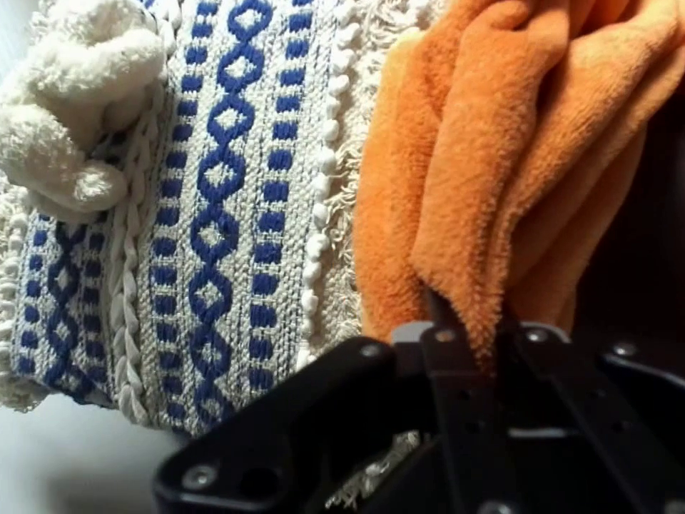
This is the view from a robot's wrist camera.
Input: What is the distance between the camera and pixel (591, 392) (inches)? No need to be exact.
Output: 4 in
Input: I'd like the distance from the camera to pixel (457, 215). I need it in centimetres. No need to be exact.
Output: 14 cm
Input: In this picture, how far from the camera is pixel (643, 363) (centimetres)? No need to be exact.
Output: 11 cm
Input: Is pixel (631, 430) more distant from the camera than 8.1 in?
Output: No
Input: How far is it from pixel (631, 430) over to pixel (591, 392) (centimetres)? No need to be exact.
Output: 1 cm
